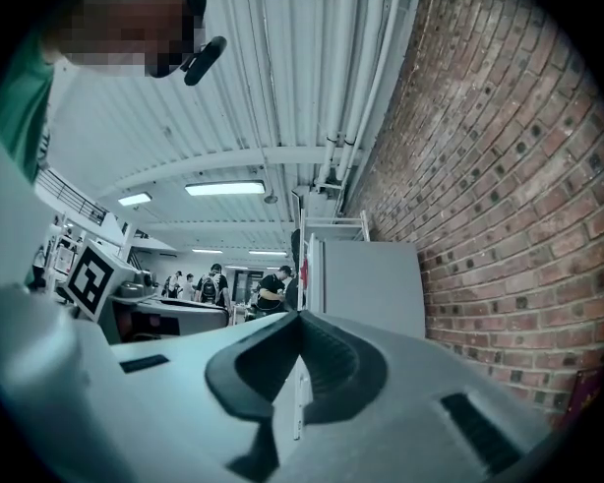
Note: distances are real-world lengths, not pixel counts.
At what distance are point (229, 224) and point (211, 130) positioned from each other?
233.9 cm

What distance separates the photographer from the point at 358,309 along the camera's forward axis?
0.562m

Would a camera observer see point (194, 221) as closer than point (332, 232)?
No

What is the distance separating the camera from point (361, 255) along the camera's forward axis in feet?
2.116

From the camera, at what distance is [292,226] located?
3.432m

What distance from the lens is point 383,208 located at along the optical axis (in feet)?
3.647

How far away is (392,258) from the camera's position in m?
0.641

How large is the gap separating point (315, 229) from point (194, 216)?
3434 millimetres

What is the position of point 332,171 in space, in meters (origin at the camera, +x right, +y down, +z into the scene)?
(0.389, -0.870, 1.718)

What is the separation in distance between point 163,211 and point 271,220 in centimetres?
292.3

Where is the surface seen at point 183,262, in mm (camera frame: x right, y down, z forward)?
(-3603, 653, 3761)

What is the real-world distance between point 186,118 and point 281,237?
307.2cm

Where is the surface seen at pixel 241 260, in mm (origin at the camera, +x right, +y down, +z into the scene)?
(-1696, 531, 3953)

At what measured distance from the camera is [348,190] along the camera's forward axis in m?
2.075

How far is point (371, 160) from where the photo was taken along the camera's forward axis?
126.8cm

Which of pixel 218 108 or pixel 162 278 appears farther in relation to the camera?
pixel 162 278

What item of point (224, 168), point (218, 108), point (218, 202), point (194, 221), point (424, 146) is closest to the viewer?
point (424, 146)

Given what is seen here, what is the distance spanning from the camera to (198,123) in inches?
49.08

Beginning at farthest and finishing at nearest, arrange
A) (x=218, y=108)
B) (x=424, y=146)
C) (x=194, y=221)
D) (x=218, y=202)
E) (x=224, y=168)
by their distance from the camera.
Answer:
(x=194, y=221) > (x=218, y=202) > (x=224, y=168) > (x=218, y=108) > (x=424, y=146)

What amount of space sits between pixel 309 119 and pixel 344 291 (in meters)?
1.689

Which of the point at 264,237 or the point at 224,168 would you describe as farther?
the point at 264,237

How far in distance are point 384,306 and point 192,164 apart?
2.568 metres

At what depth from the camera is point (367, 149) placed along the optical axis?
133.0 centimetres
